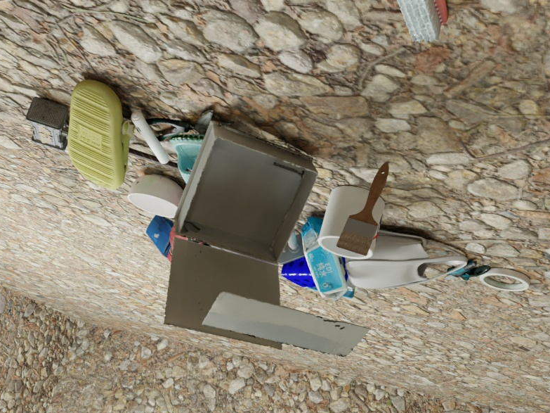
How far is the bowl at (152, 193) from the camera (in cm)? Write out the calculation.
Opposite edges: (131, 186), (179, 203)
Physical size across the view ≈ 9.4 cm
Size in pixels = √((179 - 131)² + (203 - 186)²) = 51 px
Focal length ≈ 640 px
Depth = focal length × physical size / size in pixels = 640 × 9.4 / 51 = 118.0 cm
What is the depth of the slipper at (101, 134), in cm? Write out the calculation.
Opposite edges: (107, 85), (91, 182)
Physical size across the view ≈ 14.8 cm
Size in pixels = √((107 - 91)² + (182 - 85)²) = 98 px
Depth = focal length × physical size / size in pixels = 640 × 14.8 / 98 = 96.7 cm
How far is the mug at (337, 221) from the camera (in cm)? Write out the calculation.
Opposite edges: (361, 187), (343, 257)
Physical size across the view ≈ 11.9 cm
Size in pixels = √((361 - 343)² + (257 - 187)²) = 72 px
Depth = focal length × physical size / size in pixels = 640 × 11.9 / 72 = 105.8 cm
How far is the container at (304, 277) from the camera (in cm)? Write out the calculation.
Opposite edges: (280, 273), (348, 273)
Physical size across the view ≈ 13.8 cm
Size in pixels = 348 - 280 = 68 px
Depth = focal length × physical size / size in pixels = 640 × 13.8 / 68 = 129.9 cm
